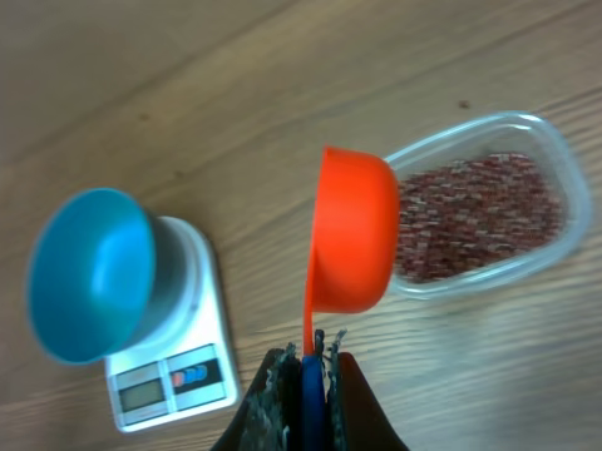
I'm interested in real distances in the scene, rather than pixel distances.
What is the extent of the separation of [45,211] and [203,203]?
28.6 cm

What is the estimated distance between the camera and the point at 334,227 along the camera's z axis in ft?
0.405

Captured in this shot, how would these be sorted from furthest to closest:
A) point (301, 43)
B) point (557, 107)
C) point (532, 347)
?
point (301, 43)
point (557, 107)
point (532, 347)

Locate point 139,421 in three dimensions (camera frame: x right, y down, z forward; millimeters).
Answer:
(-170, 208, 439)

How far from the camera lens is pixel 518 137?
0.987ft

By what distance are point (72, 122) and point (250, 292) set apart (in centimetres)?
41.5

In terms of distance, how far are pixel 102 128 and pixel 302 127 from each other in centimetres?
32.5

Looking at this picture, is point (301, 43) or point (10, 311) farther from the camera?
point (10, 311)

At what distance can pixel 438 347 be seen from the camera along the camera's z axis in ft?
1.123

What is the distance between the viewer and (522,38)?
36.9 centimetres

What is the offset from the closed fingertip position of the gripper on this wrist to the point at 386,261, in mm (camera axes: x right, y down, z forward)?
(22, -23, 32)

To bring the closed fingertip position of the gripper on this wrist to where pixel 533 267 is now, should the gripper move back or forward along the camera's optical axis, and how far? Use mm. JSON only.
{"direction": "forward", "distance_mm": 171}

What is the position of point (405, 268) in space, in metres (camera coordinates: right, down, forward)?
(0.085, 0.035, 0.326)

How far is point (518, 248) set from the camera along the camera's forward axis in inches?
11.78

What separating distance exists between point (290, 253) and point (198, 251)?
100 millimetres

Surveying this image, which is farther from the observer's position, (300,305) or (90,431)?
(90,431)

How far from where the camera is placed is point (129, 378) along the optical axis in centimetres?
45.0

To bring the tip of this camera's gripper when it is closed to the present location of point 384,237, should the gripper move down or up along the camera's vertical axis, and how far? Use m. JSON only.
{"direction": "up", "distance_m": 0.031}

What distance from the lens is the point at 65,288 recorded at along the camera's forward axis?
1.476 feet

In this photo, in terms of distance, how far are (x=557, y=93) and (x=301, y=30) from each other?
28.9 cm

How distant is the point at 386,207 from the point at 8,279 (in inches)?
26.32

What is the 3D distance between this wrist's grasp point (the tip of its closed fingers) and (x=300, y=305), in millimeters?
315

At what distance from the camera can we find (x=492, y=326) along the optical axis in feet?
1.076

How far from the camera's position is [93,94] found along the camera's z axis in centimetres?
58.6

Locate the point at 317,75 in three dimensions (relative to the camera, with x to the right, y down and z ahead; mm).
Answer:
(20, -170, 459)

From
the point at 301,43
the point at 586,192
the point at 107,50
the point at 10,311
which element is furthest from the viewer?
the point at 10,311

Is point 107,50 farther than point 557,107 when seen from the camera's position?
Yes
